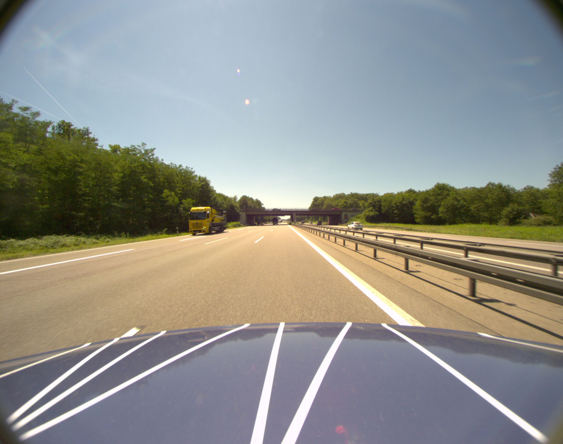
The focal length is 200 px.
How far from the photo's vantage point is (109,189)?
79.3 feet

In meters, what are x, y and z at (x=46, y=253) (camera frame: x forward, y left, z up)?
(13.18, 15.75, -1.93)

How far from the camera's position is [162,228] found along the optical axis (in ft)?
104

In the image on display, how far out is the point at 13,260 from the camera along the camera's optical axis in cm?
1080

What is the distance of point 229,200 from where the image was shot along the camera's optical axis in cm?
7480

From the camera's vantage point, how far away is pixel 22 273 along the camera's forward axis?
7593 millimetres

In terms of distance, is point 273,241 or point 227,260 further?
point 273,241

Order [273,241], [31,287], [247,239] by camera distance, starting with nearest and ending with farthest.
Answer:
[31,287] → [273,241] → [247,239]

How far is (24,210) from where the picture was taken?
57.2 feet

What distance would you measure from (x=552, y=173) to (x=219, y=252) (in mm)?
57413

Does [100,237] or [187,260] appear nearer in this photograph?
[187,260]

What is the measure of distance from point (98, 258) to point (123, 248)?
15.6ft

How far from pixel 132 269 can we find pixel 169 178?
32.2m

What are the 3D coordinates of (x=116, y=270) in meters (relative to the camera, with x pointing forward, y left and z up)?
(7.34, 6.16, -1.73)

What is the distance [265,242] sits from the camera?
15604mm

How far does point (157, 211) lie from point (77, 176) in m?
14.7

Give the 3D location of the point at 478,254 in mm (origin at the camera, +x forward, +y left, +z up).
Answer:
(5672, -5612, -859)

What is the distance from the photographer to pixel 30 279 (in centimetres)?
652

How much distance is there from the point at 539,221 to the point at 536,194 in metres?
17.4

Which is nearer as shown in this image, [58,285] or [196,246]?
[58,285]

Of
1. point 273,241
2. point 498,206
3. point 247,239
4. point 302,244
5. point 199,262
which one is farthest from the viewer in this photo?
point 498,206

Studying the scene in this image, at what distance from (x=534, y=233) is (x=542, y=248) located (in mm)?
15642

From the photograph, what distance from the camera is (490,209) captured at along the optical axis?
53.6 meters
